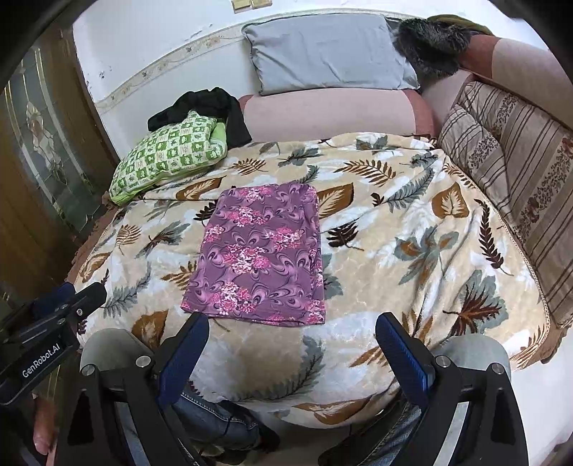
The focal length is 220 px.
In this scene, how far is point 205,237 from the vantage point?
15.48 inches

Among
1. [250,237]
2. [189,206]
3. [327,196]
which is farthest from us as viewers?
[189,206]

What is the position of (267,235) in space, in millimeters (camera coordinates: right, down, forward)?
(-37, -33, 392)

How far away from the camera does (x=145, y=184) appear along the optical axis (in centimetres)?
66.1

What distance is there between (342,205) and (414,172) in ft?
0.78

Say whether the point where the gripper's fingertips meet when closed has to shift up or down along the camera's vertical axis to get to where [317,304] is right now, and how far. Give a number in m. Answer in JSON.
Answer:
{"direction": "down", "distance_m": 0.037}

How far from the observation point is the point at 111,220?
0.66 meters

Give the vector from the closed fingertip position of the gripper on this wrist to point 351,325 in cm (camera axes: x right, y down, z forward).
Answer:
(9.0, 6.7, 17.1)

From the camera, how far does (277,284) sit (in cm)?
33.7

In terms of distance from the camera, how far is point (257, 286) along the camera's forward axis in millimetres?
334

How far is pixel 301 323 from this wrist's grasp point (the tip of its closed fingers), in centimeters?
18.0

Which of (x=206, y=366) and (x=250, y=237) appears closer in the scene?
(x=206, y=366)

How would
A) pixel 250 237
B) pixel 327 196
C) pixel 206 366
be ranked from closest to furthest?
pixel 206 366
pixel 250 237
pixel 327 196

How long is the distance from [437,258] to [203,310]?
389 millimetres

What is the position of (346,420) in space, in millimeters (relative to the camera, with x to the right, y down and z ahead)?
(104, 301, 308)

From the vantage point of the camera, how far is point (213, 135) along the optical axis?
69.2 centimetres

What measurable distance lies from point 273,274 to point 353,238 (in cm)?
16.7

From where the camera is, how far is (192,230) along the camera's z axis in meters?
0.51

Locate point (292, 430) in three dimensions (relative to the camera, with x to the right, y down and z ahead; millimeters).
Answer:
(11, 528, 510)

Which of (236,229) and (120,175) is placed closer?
(236,229)

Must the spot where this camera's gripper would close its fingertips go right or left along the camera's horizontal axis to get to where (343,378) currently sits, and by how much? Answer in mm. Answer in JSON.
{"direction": "right", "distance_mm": 75}

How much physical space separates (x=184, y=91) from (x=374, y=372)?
1.27 metres

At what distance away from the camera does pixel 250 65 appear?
704mm

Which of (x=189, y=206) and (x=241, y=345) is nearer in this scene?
(x=241, y=345)

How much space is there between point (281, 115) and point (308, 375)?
0.77m

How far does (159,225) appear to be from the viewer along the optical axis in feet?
1.84

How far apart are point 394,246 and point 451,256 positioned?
0.378 feet
